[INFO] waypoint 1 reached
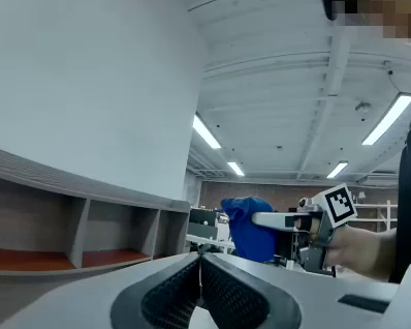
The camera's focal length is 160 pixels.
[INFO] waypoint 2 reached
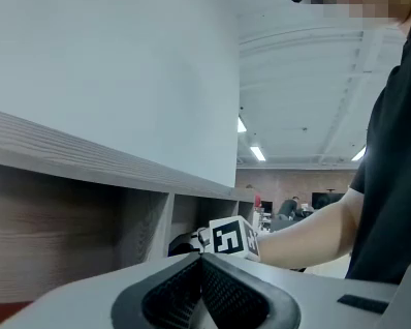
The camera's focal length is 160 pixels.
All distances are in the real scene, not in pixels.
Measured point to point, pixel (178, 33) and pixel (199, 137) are 366mm apart.
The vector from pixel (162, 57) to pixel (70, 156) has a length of 356mm.
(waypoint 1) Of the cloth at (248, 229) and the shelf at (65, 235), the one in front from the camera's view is the cloth.
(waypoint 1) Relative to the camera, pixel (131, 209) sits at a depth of 643mm.
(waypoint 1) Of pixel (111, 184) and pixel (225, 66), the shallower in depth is pixel (111, 184).
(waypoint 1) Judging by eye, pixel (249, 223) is 279mm from the camera.
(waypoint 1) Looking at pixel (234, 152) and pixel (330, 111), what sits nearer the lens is pixel (330, 111).
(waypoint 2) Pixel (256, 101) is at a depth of 2470mm.
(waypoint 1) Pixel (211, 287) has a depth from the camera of 85mm.
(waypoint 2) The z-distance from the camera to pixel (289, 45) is 1398mm.
